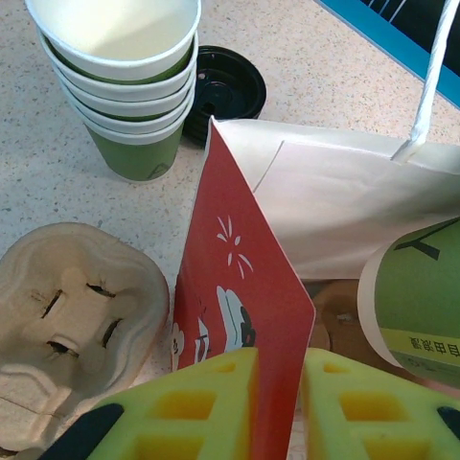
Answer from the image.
Q1. Using clock directions with 12 straight ahead, is the cup nearer 9 o'clock or 3 o'clock for someone in front of the camera facing it?
1: 3 o'clock 2: 9 o'clock
A1. 1: 3 o'clock

Q2. To set a block down between the cup and the black lid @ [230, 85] in the image, which side of the cup should it go on, left or right?
1: right 2: left
A2. 1: right

Q3. If the black lid were put where the cup is and the cup where the black lid is, would the cup be moving away from the camera?
1: yes 2: no
A3. 1: yes

Q4. Would the black lid need a longer hook than the cup to pull it in to the camera?
1: no 2: yes
A4. 2: yes

